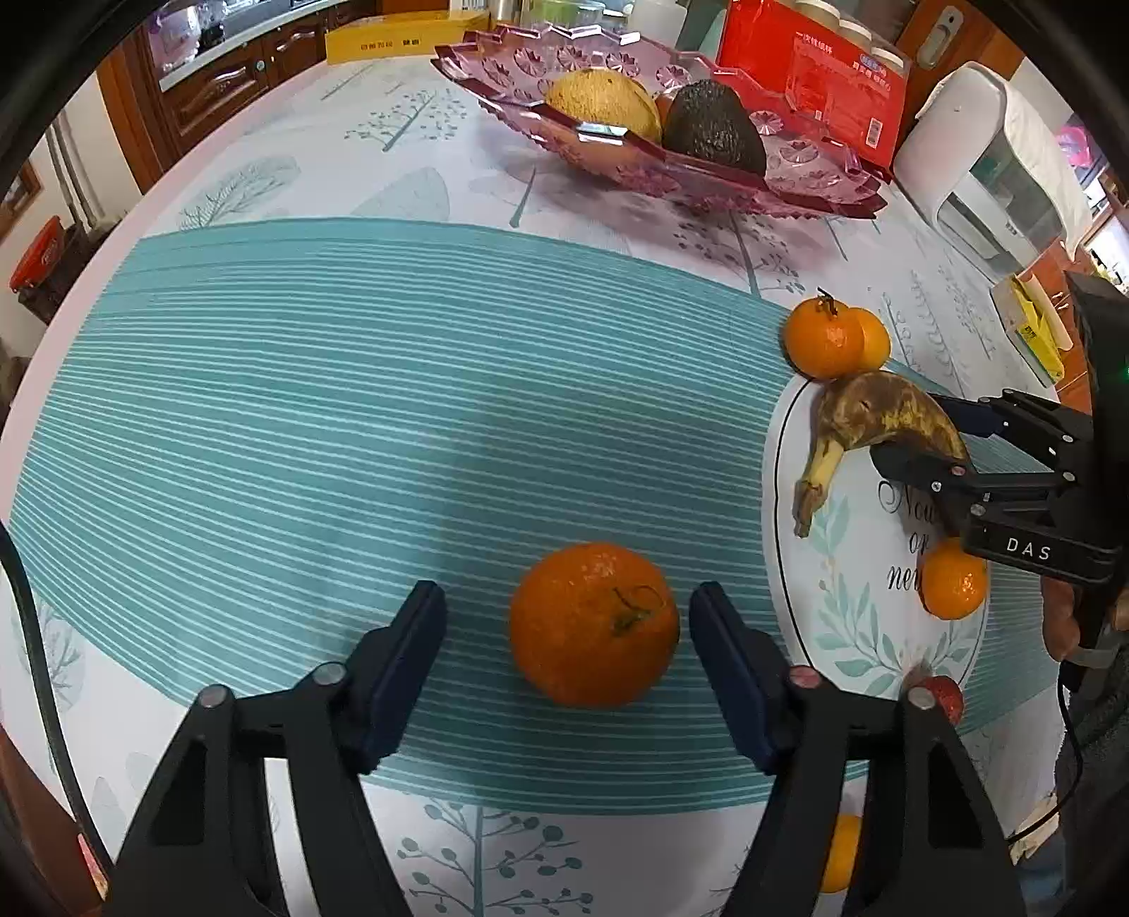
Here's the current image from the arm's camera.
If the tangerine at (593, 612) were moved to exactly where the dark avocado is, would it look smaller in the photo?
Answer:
Yes
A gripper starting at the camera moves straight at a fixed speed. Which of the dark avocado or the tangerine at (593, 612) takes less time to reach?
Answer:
The tangerine
